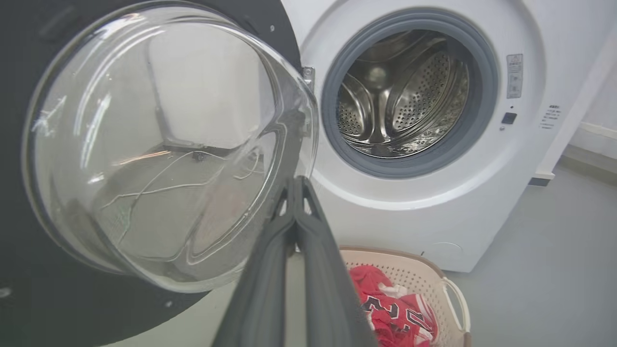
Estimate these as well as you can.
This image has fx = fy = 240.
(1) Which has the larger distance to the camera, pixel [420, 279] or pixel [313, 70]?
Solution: pixel [420, 279]
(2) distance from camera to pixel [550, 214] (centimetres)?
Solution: ~95.0 centimeters
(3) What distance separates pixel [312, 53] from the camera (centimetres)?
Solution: ~45.0 centimeters
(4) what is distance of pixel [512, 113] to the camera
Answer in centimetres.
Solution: ~45.3 centimeters
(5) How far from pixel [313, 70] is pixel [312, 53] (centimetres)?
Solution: ~3.1 centimeters
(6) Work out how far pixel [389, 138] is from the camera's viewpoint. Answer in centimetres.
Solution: ~91.6 centimeters
